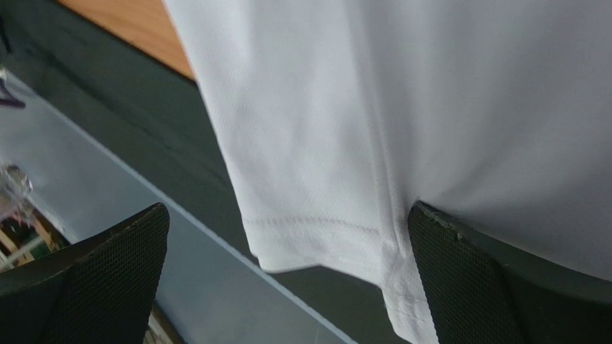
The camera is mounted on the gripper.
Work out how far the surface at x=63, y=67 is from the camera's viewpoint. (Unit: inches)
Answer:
11.1 in
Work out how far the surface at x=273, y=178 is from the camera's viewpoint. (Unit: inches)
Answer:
7.1 in
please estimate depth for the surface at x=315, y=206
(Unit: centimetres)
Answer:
17.6 cm
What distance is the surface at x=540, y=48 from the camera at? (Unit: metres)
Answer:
0.096 m
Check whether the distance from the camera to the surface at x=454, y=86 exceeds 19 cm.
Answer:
No
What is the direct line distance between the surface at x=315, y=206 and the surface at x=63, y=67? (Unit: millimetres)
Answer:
230 mm
